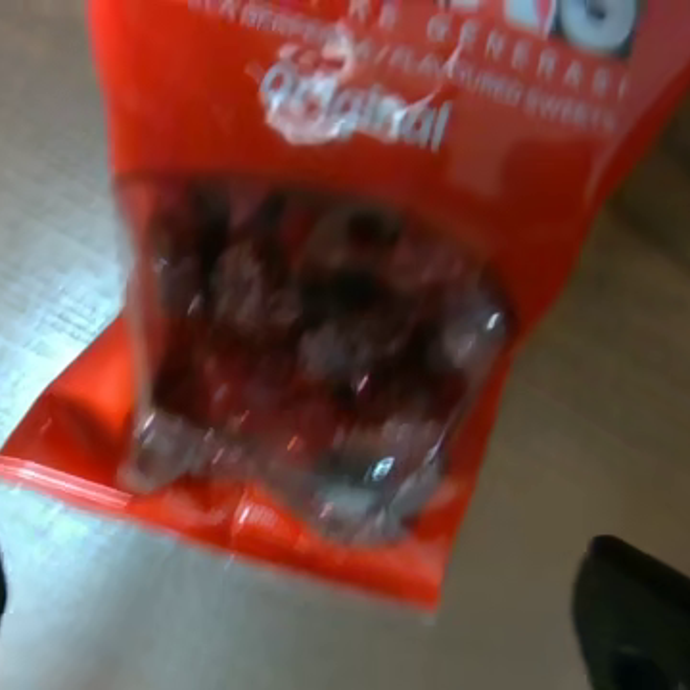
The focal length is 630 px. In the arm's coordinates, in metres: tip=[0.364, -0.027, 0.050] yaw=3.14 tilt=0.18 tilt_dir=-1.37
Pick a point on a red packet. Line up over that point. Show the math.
Red packet: pixel (248, 413)
Going straight down, the gripper lands at: (290, 415)
Error right in the image ≈ -0.007 m
Error up in the image ≈ 0.016 m
Image right, in the arm's axes = (cos(yaw), sin(yaw)) = (cos(3.14), sin(3.14)) = (-1.000, 0.002)
Image up, in the arm's axes = (-sin(yaw), cos(yaw)) = (-0.002, -1.000)
Move = error right × image right + error up × image up = -0.007 × (-1.000, 0.002) + 0.016 × (-0.002, -1.000) = (0.007, -0.016) m
Goal = tip + move = (0.364, -0.027) + (0.007, -0.016) = (0.371, -0.043) m
Distance to move = √(0.007² + (-0.016)²) = 0.017 m
Lined up before moving (within 0.02 m)? 0.017 < 0.02, so yes
